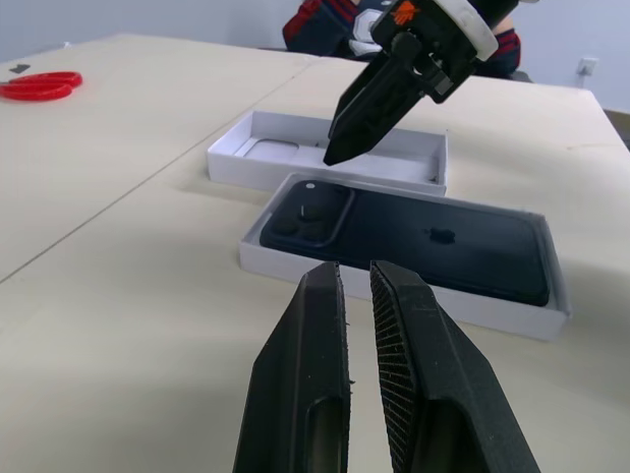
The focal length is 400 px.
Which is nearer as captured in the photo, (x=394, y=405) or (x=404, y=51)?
(x=394, y=405)

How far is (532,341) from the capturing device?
0.215 meters

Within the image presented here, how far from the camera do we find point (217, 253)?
264 millimetres

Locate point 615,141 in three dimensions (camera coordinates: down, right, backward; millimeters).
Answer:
(-106, 336, -443)

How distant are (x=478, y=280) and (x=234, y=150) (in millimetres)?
248

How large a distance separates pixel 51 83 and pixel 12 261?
13.79 inches

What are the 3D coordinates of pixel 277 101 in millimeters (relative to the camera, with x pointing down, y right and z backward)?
(-167, -46, -494)

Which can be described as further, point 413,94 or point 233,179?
point 233,179

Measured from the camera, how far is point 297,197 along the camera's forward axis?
269 millimetres

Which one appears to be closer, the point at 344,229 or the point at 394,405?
the point at 394,405

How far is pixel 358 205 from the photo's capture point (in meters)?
0.263

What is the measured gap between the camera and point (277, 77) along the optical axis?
580mm

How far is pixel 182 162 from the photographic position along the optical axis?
366 millimetres

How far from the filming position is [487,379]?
0.062 m

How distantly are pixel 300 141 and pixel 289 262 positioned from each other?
0.184 m

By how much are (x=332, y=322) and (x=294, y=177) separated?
0.750 ft

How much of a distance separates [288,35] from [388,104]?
32.03 inches

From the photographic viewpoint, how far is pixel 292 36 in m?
0.936

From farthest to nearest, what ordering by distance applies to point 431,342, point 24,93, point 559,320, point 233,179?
point 24,93 → point 233,179 → point 559,320 → point 431,342

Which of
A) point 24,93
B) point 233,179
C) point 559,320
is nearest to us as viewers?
point 559,320

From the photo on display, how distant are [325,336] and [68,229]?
10.87 inches

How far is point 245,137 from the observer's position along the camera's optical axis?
389 millimetres

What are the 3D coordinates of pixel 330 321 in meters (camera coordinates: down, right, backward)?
(0.015, 0.003, -0.069)
